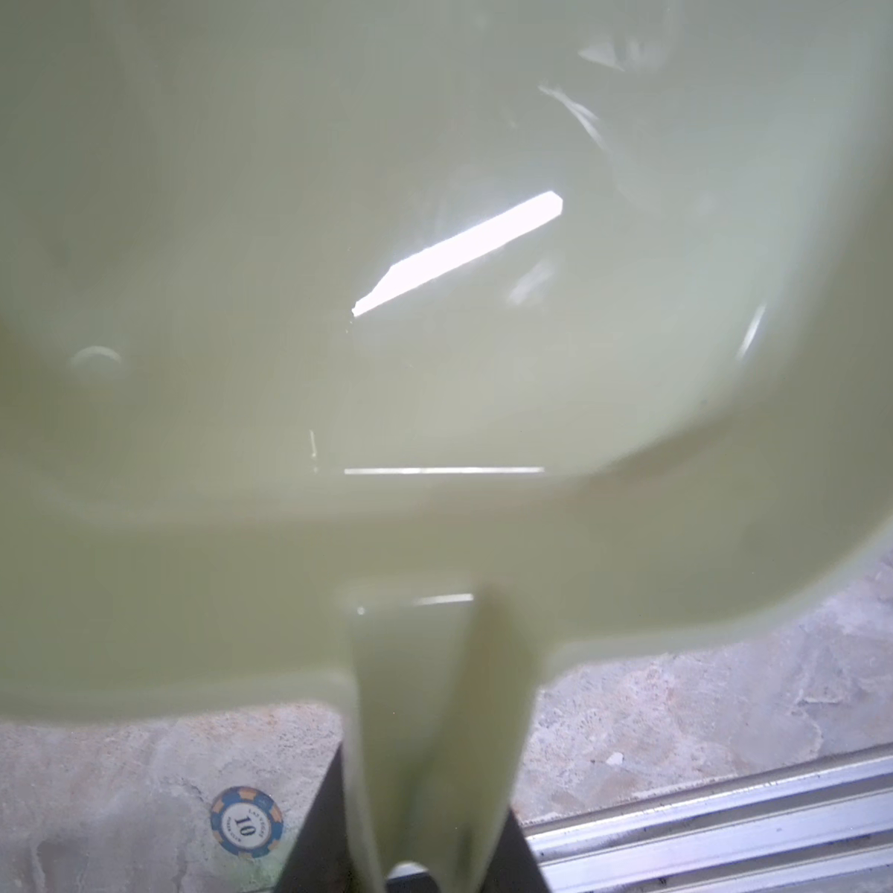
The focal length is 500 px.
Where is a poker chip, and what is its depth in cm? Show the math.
Location: (246, 821)
Opposite edges: (219, 795), (273, 849)
Size in the image = √((273 − 219)² + (849 − 795)²) = 76 px
True size ≈ 4.1 cm
Distance = focal length × true size ÷ size in the image = 500 × 4.1 ÷ 76 = 27.0 cm
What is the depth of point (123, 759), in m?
0.27
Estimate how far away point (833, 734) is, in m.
0.24
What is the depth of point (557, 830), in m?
0.26
